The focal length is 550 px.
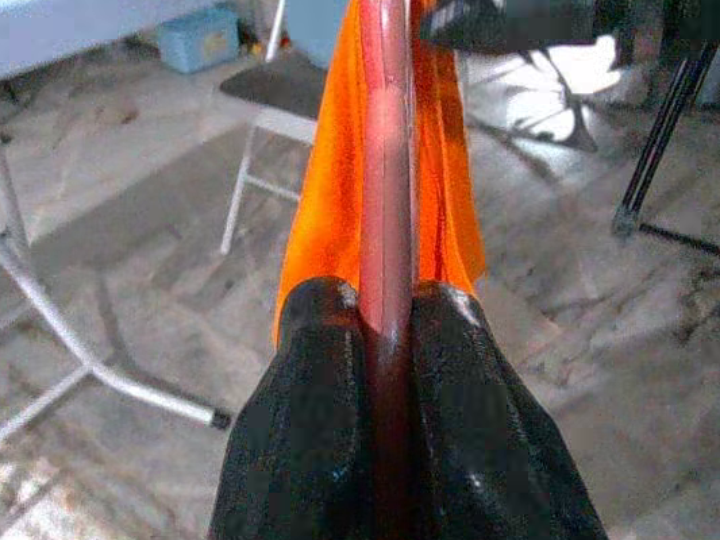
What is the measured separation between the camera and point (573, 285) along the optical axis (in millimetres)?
1202

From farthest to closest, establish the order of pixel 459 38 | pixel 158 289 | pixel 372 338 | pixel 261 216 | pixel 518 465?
pixel 261 216 > pixel 158 289 > pixel 459 38 > pixel 372 338 > pixel 518 465

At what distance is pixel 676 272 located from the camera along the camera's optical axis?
124.2 cm

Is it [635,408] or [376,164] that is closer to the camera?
[376,164]

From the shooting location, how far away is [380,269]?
0.09 meters

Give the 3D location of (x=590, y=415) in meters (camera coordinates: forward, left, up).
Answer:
(0.958, -0.400, -0.252)

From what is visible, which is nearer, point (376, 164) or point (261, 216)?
point (376, 164)

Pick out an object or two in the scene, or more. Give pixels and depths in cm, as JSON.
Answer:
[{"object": "bar", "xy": [387, 157], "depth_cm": 9.3}]

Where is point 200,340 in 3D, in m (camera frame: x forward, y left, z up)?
(1.059, 0.312, -0.140)

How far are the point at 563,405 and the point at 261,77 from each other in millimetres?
829

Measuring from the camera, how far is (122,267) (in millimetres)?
1218

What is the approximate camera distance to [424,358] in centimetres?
7.3

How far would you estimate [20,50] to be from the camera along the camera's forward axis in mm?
363

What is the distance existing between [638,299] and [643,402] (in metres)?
0.27

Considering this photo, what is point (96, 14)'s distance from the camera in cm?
40.0

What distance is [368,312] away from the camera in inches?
3.26

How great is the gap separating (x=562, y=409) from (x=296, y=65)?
32.62 inches

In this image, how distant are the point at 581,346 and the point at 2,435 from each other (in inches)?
39.45
